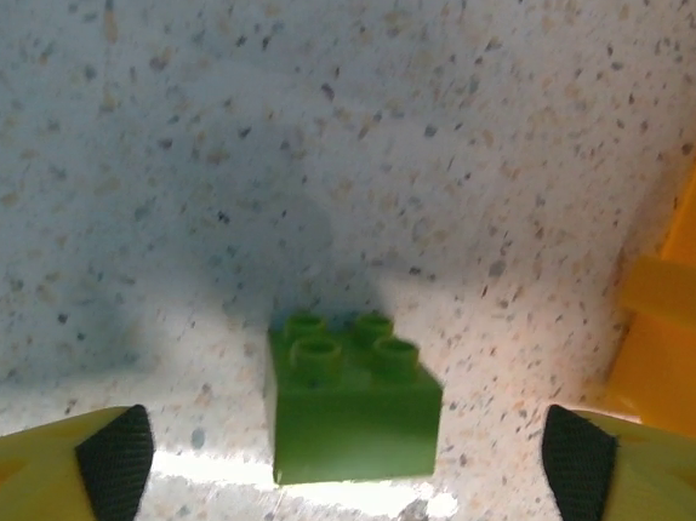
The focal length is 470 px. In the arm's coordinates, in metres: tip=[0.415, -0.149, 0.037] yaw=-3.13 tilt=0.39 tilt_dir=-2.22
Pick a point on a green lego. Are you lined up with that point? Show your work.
Green lego: pixel (352, 406)
Where the gripper would land: (347, 433)
Gap right in the image ≈ -0.001 m
Gap up in the image ≈ 0.008 m
Image right, in the arm's axes = (cos(yaw), sin(yaw)) = (cos(-3.13), sin(-3.13)) = (-1.000, -0.012)
Image up, in the arm's axes = (-sin(yaw), cos(yaw)) = (0.012, -1.000)
Move = gap right * image right + gap up * image up = -0.001 * (-1.000, -0.012) + 0.008 * (0.012, -1.000) = (0.001, -0.008) m
Goal = tip + move = (0.415, -0.149) + (0.001, -0.008) = (0.416, -0.157) m
Distance to move = sqrt(0.001^2 + (-0.008)^2) = 0.008 m
Lined up (within 0.02 m)? 0.008 < 0.02, so yes
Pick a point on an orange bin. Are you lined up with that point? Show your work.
Orange bin: pixel (682, 320)
Where the gripper would land: (347, 433)
Gap right in the image ≈ 0.083 m
Gap up in the image ≈ 0.016 m
Image right, in the arm's axes = (cos(yaw), sin(yaw)) = (cos(-3.13), sin(-3.13)) = (-1.000, -0.012)
Image up, in the arm's axes = (-sin(yaw), cos(yaw)) = (0.012, -1.000)
Move = gap right * image right + gap up * image up = 0.083 * (-1.000, -0.012) + 0.016 * (0.012, -1.000) = (-0.083, -0.017) m
Goal = tip + move = (0.415, -0.149) + (-0.083, -0.017) = (0.332, -0.166) m
Distance to move = sqrt((-0.083)^2 + (-0.017)^2) = 0.085 m
Lined up (within 0.02 m)? 0.085 >= 0.02, so no
